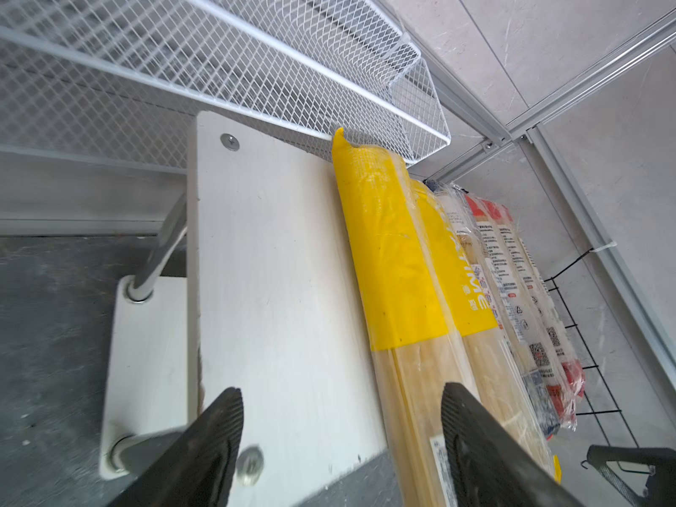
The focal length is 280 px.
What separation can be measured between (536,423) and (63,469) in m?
0.466

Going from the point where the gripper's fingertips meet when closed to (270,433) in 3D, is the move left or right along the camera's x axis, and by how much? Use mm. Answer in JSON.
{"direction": "left", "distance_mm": 32}

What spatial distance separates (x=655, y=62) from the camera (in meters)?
0.470

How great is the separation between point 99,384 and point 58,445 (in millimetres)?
59

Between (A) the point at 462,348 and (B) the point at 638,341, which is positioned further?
(B) the point at 638,341

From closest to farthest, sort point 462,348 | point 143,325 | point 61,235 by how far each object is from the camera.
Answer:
point 462,348 < point 143,325 < point 61,235

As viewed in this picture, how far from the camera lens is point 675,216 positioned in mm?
471

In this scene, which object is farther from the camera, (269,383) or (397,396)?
(397,396)

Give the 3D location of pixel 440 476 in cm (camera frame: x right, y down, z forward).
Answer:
(5.5, 11.0, 15.4)

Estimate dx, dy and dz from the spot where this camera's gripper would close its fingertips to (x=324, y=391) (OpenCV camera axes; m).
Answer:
(-0.008, 0.022, 0.060)

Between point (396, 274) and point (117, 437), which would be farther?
point (117, 437)

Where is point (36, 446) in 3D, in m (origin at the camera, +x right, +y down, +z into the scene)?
(-0.314, 0.187, 0.313)

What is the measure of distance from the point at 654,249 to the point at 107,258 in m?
0.893

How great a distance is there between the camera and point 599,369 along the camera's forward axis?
557 millimetres

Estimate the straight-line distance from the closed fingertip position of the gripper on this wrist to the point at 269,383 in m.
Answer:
0.055

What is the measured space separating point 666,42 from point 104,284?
0.959m

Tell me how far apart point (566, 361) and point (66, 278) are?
0.650 metres

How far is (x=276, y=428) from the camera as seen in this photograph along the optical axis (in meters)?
0.133

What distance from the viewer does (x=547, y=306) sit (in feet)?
1.307

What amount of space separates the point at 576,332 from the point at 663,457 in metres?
0.376

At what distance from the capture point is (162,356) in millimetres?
354

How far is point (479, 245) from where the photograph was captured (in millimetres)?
321

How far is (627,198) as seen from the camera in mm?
508

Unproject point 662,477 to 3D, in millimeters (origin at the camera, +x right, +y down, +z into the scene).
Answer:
(296, 191, 261)

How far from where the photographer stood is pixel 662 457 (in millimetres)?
260

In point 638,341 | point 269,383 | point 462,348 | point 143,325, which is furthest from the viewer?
point 638,341

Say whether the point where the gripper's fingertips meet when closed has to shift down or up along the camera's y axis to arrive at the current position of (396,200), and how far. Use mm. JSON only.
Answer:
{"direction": "up", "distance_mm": 84}
